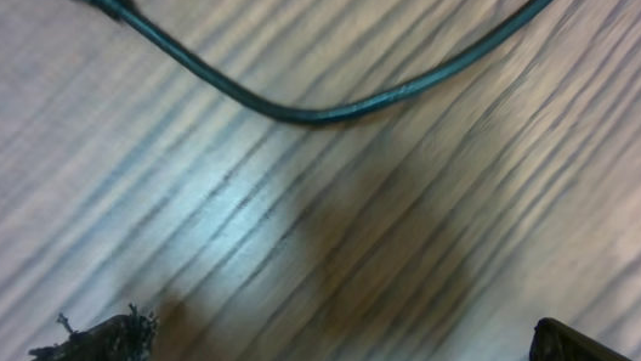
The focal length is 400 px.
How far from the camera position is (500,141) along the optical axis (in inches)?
4.64

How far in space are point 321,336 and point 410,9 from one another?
0.102 m

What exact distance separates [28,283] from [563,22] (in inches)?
6.98

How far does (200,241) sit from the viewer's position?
0.114 meters

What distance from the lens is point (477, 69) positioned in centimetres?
11.9

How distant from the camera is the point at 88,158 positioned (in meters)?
0.116

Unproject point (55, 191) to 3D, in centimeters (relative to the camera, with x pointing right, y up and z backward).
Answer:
(-7.5, -0.3, -11.5)

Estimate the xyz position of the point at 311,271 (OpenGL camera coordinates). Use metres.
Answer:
(-0.002, -0.026, -0.114)

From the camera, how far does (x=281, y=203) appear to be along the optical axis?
11.6 cm

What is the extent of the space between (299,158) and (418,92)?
0.133ft

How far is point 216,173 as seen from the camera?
116 mm

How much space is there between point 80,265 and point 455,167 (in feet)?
0.368

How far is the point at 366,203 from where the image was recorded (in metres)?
0.116

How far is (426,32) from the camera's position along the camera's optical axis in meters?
0.120

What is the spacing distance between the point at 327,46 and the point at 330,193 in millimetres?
44

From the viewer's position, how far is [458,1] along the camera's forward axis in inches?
4.76

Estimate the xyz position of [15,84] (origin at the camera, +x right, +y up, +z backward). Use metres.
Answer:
(-0.087, 0.027, -0.117)

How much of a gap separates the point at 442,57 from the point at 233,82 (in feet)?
0.208
